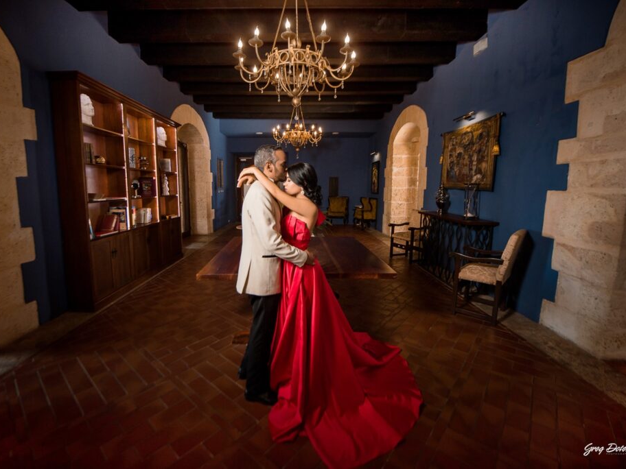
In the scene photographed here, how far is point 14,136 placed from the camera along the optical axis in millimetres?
2414

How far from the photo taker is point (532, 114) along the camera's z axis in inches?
126

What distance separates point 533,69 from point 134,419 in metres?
4.52

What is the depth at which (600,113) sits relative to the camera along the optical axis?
2.46 meters

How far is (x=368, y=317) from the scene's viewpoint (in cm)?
314

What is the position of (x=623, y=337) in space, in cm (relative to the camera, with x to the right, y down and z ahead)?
(240, 80, 246)

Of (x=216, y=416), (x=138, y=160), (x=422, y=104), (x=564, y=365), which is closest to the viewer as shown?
(x=216, y=416)

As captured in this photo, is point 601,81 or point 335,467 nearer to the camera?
point 335,467

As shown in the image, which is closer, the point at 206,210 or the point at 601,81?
the point at 601,81

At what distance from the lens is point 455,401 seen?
191 centimetres

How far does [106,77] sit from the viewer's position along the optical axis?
3.64 metres

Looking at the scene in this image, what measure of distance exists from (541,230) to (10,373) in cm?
458

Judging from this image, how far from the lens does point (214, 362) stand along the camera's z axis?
2.25m

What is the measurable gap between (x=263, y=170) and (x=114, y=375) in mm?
1784

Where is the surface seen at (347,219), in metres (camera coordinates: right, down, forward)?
(1.21, -0.53, 10.84)

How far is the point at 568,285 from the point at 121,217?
15.5ft

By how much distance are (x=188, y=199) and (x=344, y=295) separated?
18.9 ft

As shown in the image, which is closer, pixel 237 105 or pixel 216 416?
pixel 216 416

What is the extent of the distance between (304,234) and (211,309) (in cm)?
196

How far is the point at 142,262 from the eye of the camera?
4.03 metres

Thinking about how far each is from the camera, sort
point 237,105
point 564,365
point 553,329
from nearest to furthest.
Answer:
1. point 564,365
2. point 553,329
3. point 237,105

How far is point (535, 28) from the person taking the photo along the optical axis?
10.4ft

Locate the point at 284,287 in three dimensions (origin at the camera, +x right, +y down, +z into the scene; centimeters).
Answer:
(-18, 32, 179)
